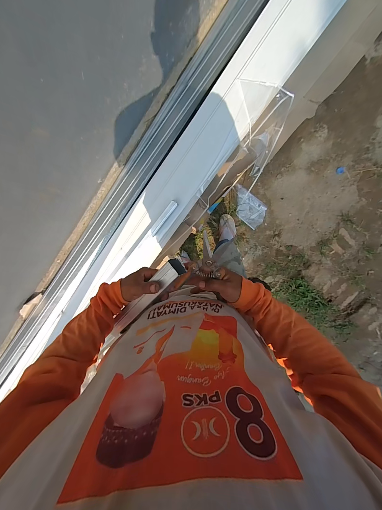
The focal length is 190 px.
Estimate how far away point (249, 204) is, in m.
1.121
